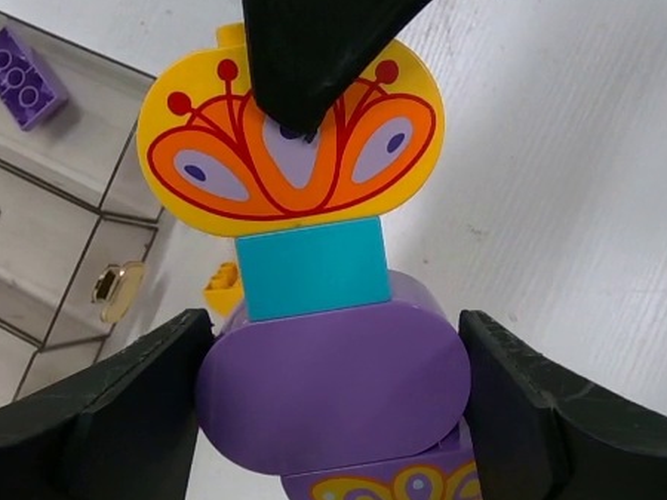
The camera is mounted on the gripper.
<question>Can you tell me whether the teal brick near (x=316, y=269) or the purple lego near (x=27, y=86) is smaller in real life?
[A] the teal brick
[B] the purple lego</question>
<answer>A</answer>
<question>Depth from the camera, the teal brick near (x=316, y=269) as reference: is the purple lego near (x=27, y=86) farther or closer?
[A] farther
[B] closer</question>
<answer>A</answer>
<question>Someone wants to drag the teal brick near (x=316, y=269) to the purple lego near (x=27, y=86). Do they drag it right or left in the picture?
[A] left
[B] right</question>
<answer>A</answer>
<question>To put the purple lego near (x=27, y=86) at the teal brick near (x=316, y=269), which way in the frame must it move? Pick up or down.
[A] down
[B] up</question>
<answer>A</answer>
